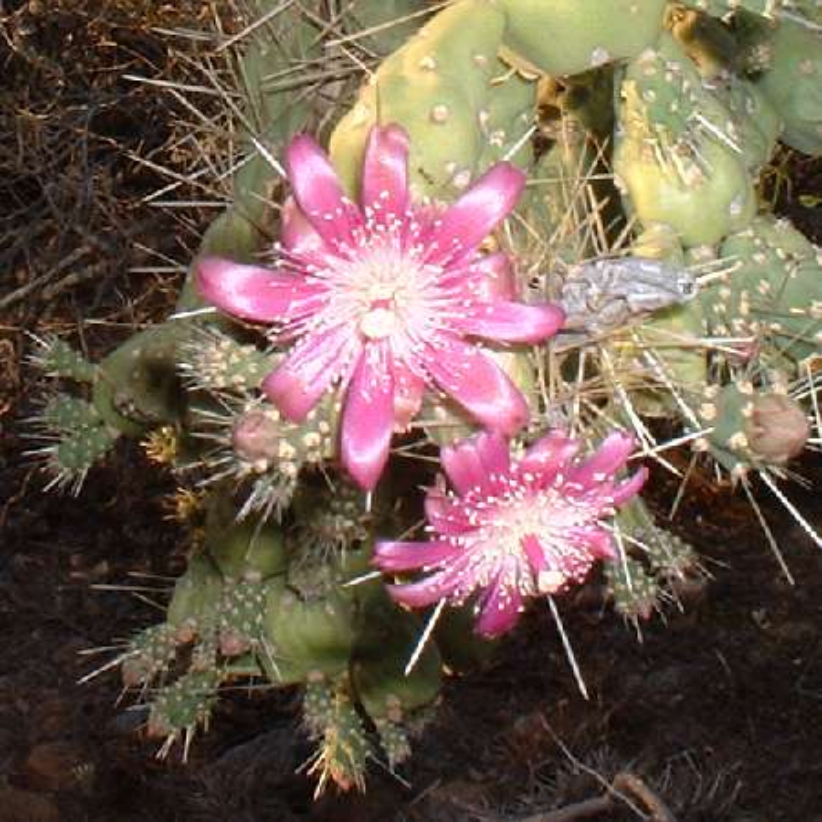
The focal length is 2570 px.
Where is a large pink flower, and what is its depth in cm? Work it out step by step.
Location: (384, 298)
Edges: (285, 214), (526, 419)
Apparent span = √((526 − 285)² + (419 − 214)²) = 316 px
Actual span ≈ 5.4 cm
Distance = focal length × actual span / apparent span = 2570 × 5.4 / 316 = 43.9 cm
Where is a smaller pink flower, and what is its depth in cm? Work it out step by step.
Location: (512, 523)
Edges: (391, 592), (632, 446)
Apparent span = √((632 − 391)² + (592 − 446)²) = 282 px
Actual span ≈ 5.1 cm
Distance = focal length × actual span / apparent span = 2570 × 5.1 / 282 = 46.5 cm
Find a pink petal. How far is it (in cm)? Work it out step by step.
Location: (368, 417)
Edges: (362, 486), (375, 347)
Apparent span = √((375 − 362)² + (486 − 347)²) = 140 px
Actual span ≈ 2.4 cm
Distance = focal length × actual span / apparent span = 2570 × 2.4 / 140 = 44.1 cm
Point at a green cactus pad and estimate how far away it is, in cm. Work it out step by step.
Location: (680, 150)
Edges: (645, 52), (713, 243)
Apparent span = √((713 − 645)² + (243 − 52)²) = 203 px
Actual span ≈ 4.0 cm
Distance = focal length × actual span / apparent span = 2570 × 4.0 / 203 = 50.6 cm
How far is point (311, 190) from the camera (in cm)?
43.6
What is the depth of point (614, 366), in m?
0.492
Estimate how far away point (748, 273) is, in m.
0.519
